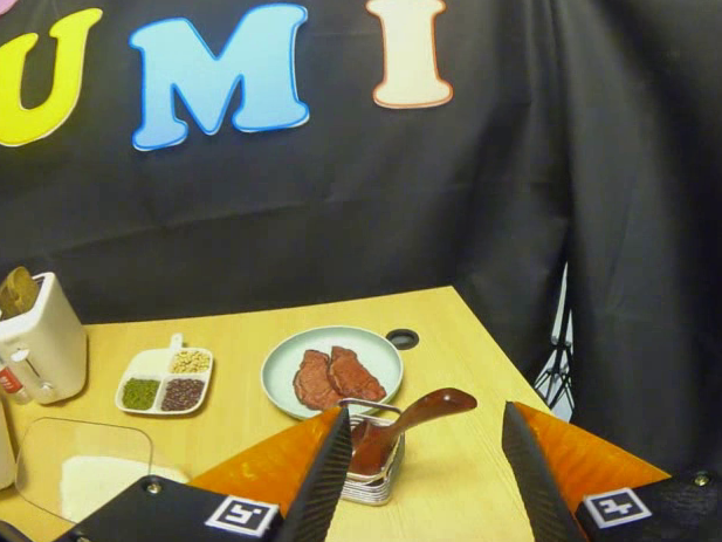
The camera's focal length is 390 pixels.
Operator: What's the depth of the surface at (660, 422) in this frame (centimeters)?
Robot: Close to 50.8 centimeters.
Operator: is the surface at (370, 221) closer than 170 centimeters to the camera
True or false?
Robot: true
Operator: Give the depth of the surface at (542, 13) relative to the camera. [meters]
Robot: I'd estimate 0.554 meters.
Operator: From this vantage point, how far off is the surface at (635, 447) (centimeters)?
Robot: About 55.1 centimeters.
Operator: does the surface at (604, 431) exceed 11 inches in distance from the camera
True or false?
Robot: true
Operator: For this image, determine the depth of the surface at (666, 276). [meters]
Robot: The depth is 0.503 meters.
